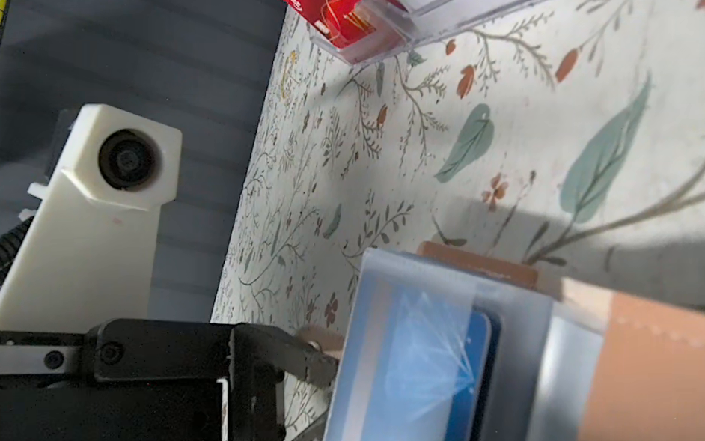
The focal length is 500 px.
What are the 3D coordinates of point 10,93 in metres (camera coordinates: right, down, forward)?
(-0.399, -0.141, 0.645)

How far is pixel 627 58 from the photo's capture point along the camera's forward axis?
0.349 ft

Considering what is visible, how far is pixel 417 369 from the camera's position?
0.11 m

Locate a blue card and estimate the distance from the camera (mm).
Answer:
(414, 402), 108 mm

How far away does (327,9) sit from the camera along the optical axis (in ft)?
0.86

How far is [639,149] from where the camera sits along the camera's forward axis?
9.8cm

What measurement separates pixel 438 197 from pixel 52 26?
0.65m

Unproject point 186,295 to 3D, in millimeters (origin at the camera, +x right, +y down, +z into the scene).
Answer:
(-222, 95, 721)

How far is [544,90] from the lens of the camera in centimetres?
13.2

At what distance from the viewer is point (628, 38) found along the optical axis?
0.354 ft

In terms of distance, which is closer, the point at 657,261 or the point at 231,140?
the point at 657,261

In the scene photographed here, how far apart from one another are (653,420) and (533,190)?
0.07 meters

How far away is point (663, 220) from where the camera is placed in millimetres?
89

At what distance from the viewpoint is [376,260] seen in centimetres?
13.6

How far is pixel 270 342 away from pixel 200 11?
0.61 m

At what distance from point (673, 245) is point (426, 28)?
0.14 metres

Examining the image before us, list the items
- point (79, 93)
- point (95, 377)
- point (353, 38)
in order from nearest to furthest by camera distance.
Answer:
point (95, 377)
point (353, 38)
point (79, 93)

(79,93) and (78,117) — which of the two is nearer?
(78,117)
